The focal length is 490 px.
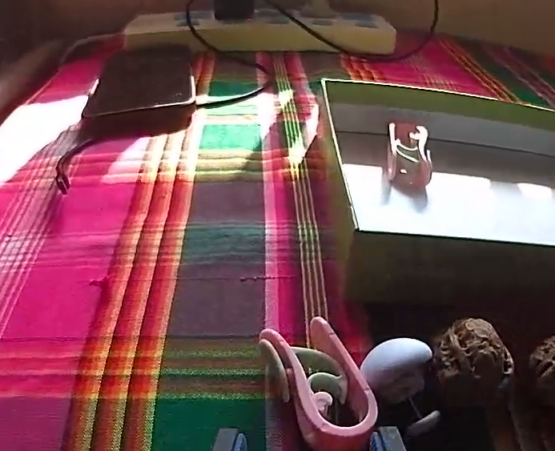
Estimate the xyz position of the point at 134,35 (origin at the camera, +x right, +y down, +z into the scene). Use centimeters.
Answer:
(-13.2, -18.0, 42.4)

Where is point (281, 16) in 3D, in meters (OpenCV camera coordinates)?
(0.002, -0.208, 0.459)

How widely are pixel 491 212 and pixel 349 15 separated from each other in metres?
0.32

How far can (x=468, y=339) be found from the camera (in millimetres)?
147

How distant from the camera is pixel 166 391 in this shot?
0.16m

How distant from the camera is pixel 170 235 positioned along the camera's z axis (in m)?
0.22

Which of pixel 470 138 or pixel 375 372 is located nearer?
pixel 375 372

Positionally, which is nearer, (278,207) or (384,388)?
(384,388)

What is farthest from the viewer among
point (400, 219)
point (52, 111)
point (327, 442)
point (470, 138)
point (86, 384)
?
point (52, 111)

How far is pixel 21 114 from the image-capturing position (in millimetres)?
337

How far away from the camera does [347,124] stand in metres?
0.30

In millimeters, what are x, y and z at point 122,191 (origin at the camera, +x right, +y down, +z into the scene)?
(-81, -20, 251)

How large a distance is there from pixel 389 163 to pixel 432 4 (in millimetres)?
388

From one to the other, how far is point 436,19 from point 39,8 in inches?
18.31

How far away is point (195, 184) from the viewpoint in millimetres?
255

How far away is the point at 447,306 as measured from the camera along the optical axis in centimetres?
19.0

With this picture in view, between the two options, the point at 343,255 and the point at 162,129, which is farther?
the point at 162,129

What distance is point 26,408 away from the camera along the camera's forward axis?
0.15m

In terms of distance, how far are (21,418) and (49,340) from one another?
35 millimetres

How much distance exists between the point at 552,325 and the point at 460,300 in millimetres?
42

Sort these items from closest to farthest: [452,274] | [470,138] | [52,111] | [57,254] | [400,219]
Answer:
[452,274] < [57,254] < [400,219] < [470,138] < [52,111]

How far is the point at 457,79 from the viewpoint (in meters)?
0.42

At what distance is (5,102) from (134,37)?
13.2cm
